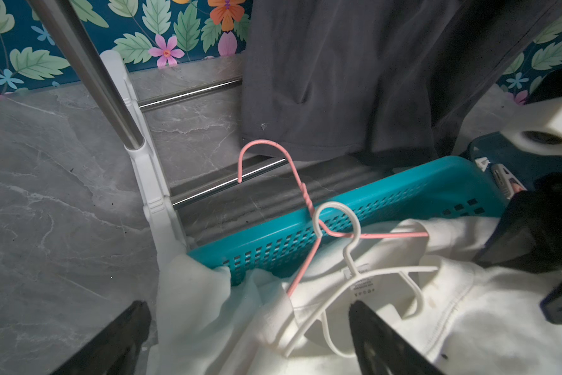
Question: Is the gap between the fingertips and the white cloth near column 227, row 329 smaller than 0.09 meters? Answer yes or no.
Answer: Yes

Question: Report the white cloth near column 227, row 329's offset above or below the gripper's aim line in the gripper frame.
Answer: Down 0.063 meters

